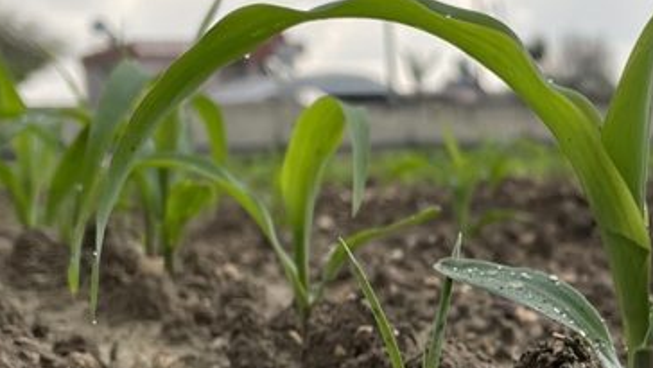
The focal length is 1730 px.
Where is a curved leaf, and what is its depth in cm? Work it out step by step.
Pixel: (404, 13)
Opposite edges: (156, 78), (587, 115)
Apparent size = √((587 - 156)² + (115 - 78)²) = 433 px
Physical size ≈ 12.8 cm
Depth = focal length · physical size / apparent size = 1730 · 12.8 / 433 = 51.1 cm
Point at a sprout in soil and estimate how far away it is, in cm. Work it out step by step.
Pixel: (291, 187)
Opposite edges: (83, 205), (438, 209)
Apparent size = √((438 - 83)² + (209 - 205)²) = 355 px
Physical size ≈ 14.7 cm
Depth = focal length · physical size / apparent size = 1730 · 14.7 / 355 = 71.6 cm
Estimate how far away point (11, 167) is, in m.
0.999
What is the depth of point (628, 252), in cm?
53.2
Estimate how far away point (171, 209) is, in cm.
83.0
